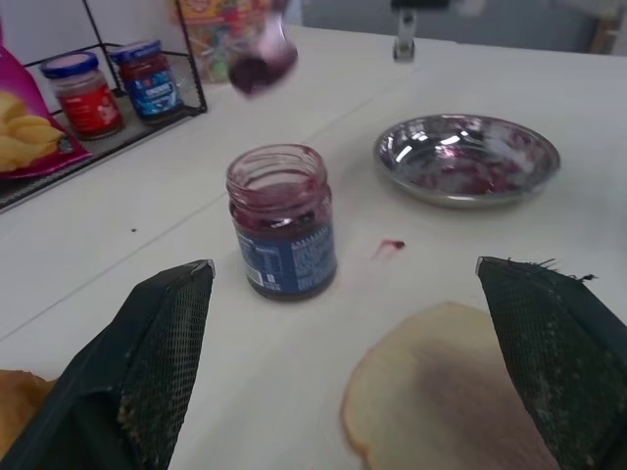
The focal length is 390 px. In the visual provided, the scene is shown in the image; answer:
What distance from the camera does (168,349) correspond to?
0.233 ft

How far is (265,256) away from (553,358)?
0.154 metres

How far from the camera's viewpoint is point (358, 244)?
0.270 metres

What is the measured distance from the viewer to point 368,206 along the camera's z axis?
303mm

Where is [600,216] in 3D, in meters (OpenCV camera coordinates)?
(0.202, -0.016, 0.269)

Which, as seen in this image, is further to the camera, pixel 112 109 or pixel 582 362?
pixel 112 109

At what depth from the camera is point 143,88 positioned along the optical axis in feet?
1.406

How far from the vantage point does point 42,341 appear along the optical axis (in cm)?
22.7

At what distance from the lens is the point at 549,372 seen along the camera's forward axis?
0.072m

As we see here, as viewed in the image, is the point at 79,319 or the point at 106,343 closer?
the point at 106,343

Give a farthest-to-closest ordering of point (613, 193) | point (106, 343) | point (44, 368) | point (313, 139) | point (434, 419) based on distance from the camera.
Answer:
point (313, 139), point (613, 193), point (44, 368), point (434, 419), point (106, 343)

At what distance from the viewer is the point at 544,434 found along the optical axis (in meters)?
0.074

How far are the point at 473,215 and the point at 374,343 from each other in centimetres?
13.5

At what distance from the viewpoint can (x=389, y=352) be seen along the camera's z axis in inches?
7.35

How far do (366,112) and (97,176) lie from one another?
29.3cm

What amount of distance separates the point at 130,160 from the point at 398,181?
0.916ft

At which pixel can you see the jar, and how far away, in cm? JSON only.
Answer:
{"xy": [282, 236], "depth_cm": 20.0}

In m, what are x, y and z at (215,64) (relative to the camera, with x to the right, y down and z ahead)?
(-0.138, -0.247, 0.542)
